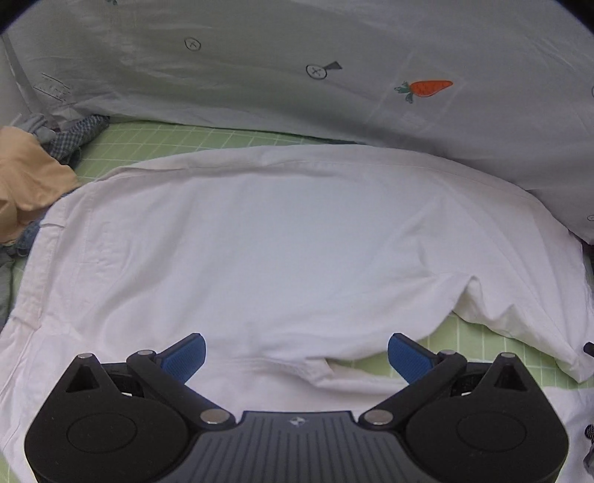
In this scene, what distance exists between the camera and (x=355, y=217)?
31.6 cm

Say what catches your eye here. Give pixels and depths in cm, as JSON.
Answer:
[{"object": "white shirt", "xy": [282, 242], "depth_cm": 29.6}, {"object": "green grid mat", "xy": [208, 139], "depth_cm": 38.7}]

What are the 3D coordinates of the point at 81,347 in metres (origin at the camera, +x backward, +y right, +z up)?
(-0.201, -0.210, -0.076)

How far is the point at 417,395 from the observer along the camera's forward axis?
67mm

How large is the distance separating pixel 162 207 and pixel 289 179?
0.160 meters

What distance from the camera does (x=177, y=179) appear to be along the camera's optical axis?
314 millimetres

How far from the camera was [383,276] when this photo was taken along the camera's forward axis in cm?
27.0

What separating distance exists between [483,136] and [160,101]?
1.711 ft

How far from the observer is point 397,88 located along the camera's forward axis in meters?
0.275

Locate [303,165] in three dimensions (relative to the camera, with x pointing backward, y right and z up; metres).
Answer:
(-0.346, 0.008, 0.137)

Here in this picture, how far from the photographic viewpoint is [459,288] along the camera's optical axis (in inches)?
9.62

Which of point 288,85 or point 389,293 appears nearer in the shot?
point 389,293

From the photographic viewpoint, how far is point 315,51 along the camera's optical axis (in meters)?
0.259

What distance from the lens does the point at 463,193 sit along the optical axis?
0.347 metres

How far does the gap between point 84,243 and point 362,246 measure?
32.3 centimetres

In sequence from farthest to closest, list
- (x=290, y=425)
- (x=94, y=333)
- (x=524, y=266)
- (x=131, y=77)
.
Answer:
(x=131, y=77) > (x=524, y=266) > (x=94, y=333) > (x=290, y=425)

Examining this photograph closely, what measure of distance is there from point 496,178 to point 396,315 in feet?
1.001

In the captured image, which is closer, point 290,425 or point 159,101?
point 290,425
